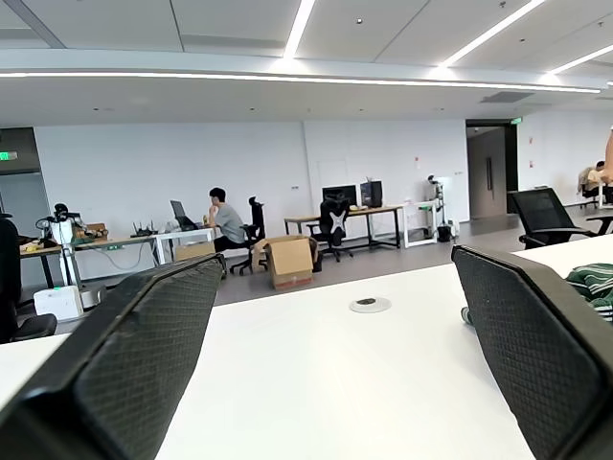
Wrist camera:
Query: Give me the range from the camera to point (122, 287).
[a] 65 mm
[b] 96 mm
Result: [a] 65 mm
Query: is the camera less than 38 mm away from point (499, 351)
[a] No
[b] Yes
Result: [a] No
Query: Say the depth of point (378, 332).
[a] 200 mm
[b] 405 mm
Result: [b] 405 mm
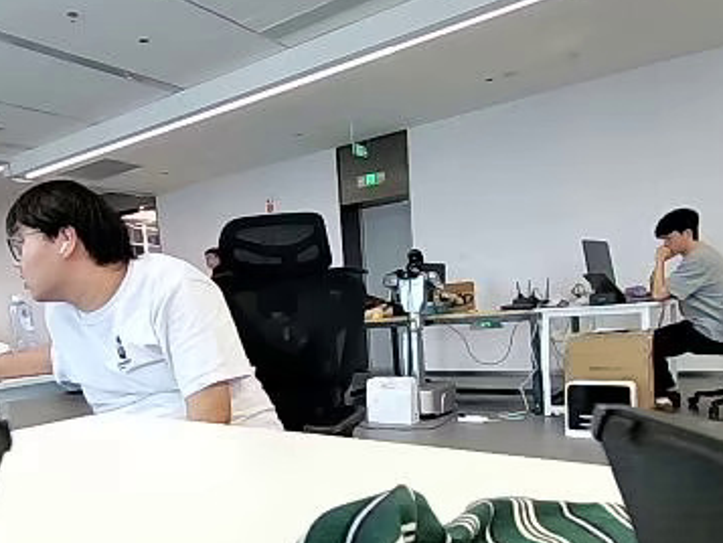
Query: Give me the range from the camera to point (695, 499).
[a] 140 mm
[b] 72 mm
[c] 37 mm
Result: [b] 72 mm
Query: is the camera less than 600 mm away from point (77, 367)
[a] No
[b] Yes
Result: [a] No
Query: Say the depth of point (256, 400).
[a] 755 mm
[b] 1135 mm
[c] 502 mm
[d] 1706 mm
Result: [b] 1135 mm
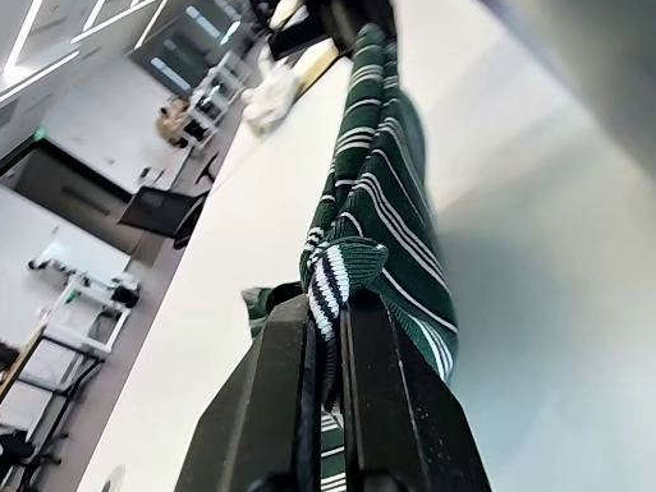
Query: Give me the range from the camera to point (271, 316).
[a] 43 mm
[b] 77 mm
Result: [b] 77 mm
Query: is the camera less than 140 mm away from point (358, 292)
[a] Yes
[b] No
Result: [a] Yes
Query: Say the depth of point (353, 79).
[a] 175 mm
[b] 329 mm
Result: [a] 175 mm
